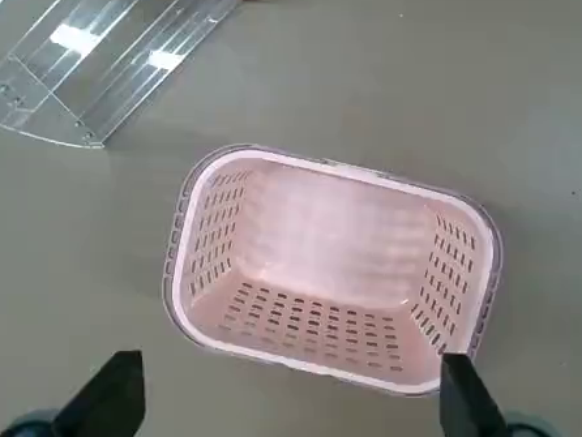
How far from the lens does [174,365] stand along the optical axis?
68.5cm

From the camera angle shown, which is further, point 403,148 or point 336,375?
point 403,148

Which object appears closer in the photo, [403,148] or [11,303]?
[403,148]

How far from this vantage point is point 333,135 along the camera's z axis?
61.9cm

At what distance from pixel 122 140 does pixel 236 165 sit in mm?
228

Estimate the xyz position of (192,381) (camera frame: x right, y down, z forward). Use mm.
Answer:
(-129, 215, 686)

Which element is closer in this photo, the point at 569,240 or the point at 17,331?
the point at 569,240

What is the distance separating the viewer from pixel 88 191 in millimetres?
657

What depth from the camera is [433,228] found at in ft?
1.975

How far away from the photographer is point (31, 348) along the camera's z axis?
698 millimetres

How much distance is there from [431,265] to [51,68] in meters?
0.521

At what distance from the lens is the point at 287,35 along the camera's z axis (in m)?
0.604

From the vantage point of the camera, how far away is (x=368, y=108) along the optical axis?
61.0cm

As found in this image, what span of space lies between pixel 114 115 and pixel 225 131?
139 millimetres

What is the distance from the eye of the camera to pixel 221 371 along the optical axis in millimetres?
680

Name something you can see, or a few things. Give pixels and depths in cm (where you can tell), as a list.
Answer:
- clear acrylic stand [98,7]
- basket [333,268]: 63.8 cm

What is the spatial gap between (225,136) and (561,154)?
415 millimetres

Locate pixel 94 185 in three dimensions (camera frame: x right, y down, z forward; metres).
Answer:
(-0.248, -0.042, 0.656)
